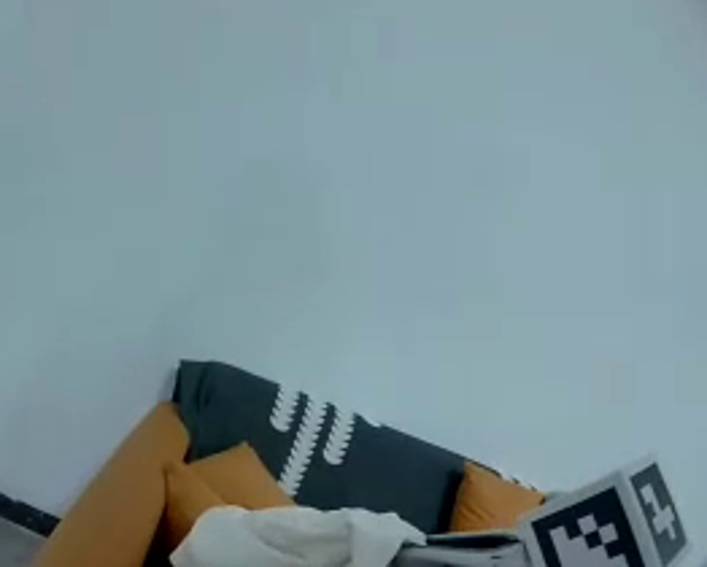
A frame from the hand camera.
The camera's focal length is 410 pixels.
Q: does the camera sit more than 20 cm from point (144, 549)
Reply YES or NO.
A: YES
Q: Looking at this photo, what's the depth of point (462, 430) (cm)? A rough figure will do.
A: 96
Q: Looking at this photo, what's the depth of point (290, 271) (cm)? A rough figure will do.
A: 87
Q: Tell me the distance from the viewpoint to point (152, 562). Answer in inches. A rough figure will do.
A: 17
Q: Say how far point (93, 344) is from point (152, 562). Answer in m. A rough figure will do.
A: 0.53
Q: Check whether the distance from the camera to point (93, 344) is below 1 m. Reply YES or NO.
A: YES
